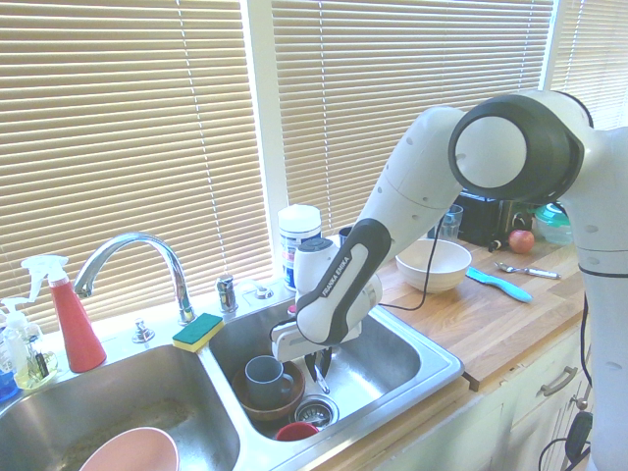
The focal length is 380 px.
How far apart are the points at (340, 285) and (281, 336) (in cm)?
25.2
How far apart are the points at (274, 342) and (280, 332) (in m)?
0.029
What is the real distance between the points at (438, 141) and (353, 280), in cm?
22.3
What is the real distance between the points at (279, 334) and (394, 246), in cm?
35.1
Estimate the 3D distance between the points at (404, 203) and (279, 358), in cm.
44.5
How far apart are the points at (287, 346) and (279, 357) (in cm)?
2.8
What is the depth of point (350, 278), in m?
0.567
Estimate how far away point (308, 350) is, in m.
0.815
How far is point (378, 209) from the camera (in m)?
0.540
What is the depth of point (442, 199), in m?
0.506
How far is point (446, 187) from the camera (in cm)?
49.3
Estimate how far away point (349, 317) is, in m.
0.632
